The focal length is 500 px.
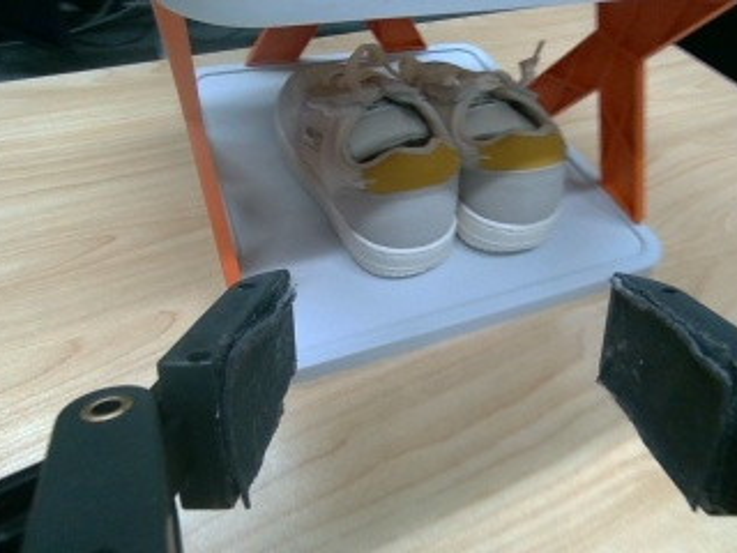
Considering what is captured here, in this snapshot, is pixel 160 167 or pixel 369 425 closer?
pixel 369 425

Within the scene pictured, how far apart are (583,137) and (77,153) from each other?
0.346 m

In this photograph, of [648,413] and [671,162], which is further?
[671,162]

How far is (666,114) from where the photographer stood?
0.395m

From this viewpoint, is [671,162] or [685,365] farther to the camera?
[671,162]

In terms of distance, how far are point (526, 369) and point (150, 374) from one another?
0.175m

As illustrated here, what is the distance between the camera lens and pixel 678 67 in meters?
0.449

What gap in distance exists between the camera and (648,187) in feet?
1.097

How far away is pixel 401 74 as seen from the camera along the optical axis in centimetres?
25.8

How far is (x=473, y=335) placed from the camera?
0.824 ft

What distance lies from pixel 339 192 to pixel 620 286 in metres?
0.173

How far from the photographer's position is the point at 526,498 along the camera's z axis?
202 millimetres

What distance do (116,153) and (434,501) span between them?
0.276 metres

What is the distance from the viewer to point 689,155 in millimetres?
361

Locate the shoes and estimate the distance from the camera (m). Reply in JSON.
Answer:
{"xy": [420, 155], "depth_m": 0.222}

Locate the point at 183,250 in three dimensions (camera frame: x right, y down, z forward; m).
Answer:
(-0.099, -0.014, 0.275)

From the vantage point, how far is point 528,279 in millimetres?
265

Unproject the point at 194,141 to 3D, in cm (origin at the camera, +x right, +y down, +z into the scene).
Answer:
(-7.0, -5.5, 20.8)
